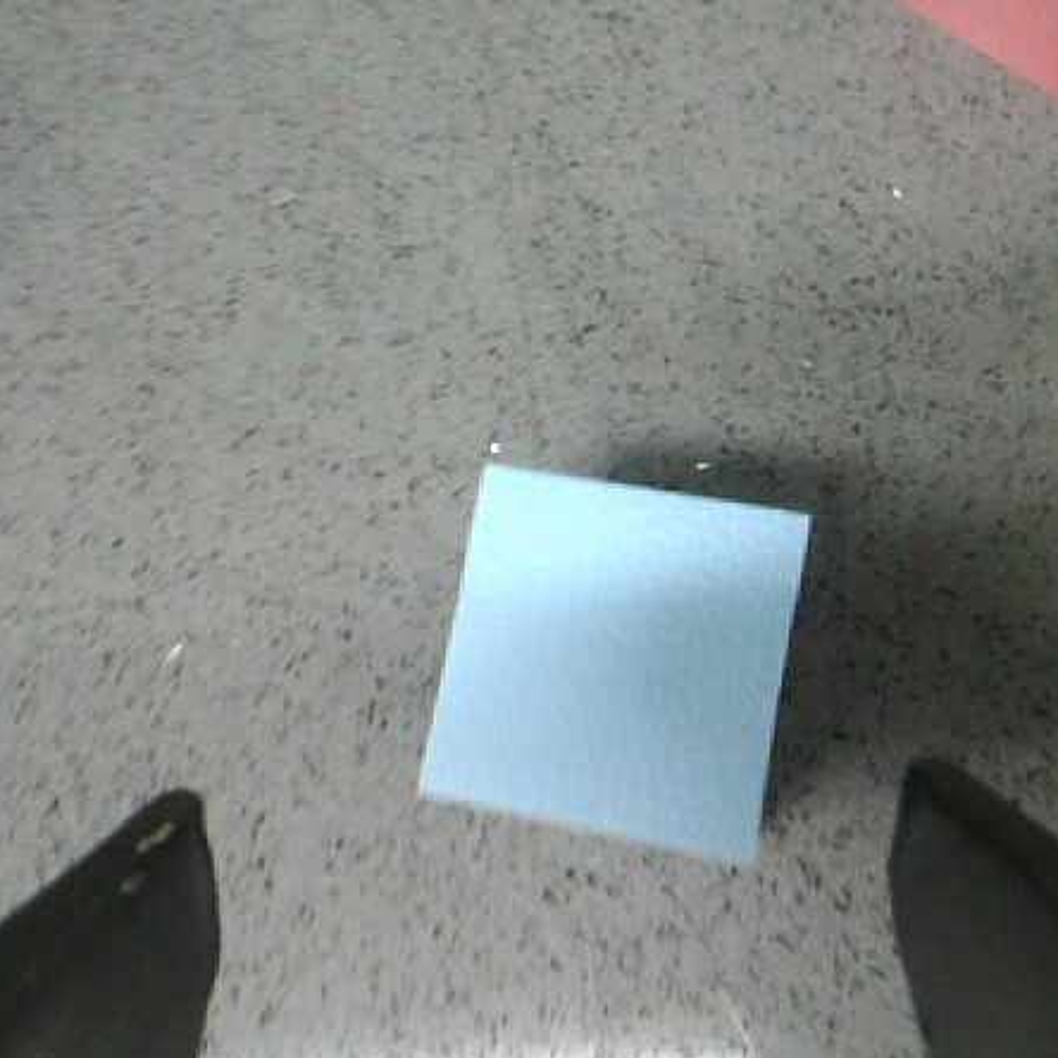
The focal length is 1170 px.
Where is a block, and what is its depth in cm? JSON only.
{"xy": [606, 704], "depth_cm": 20.5}
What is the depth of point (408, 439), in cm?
28.7
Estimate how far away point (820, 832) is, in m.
0.251
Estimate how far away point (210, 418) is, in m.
0.298
